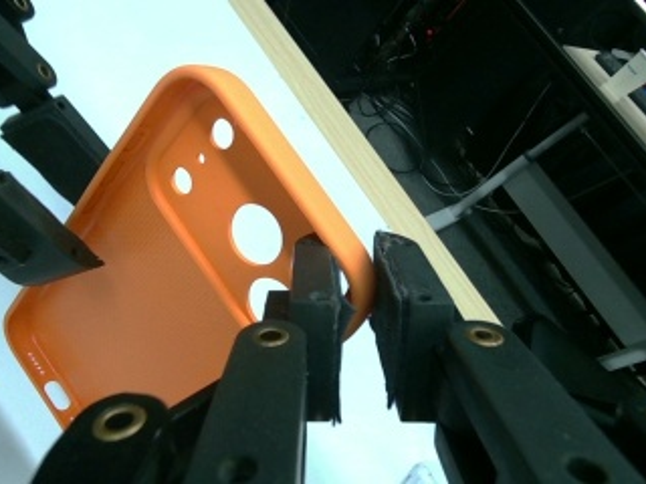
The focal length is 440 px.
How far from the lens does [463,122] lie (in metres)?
1.840

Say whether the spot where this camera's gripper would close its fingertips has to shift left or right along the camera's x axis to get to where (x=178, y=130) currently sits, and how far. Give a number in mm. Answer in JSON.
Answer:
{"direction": "left", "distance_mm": 41}

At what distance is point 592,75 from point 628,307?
0.842 m

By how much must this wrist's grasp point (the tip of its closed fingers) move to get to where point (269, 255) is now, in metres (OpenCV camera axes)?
(-0.048, 0.004, 0.220)

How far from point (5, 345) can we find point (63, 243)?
0.422 ft

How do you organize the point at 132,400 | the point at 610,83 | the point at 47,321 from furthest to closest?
the point at 610,83 > the point at 47,321 > the point at 132,400

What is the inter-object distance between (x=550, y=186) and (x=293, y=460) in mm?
1714

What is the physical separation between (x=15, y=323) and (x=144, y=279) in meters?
0.079

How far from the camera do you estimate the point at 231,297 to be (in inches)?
4.49

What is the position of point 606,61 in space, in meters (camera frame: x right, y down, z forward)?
(0.757, -0.483, 1.172)

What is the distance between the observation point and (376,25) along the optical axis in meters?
1.551

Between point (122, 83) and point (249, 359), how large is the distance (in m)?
0.344

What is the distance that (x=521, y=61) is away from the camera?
162.5 centimetres

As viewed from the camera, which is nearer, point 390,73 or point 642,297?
point 642,297

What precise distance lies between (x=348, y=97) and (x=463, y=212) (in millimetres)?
652

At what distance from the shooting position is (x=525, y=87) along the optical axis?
1635mm

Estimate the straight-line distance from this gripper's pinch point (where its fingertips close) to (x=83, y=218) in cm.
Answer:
7.7

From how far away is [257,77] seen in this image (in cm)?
44.3

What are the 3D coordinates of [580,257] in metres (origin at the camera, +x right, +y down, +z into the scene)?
(0.896, 0.053, 1.534)

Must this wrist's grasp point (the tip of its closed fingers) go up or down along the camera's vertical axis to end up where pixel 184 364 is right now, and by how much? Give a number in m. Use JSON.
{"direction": "down", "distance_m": 0.032}

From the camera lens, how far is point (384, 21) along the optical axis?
1580 mm

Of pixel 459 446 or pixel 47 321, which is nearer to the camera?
pixel 459 446

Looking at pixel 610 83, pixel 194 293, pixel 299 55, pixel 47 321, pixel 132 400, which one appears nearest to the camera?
pixel 132 400

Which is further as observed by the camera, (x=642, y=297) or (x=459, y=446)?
(x=642, y=297)

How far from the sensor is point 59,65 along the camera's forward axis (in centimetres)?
31.5

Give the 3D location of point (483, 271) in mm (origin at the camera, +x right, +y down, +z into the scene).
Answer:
(628, 115, 1727)

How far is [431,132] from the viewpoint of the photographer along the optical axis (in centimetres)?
194.8
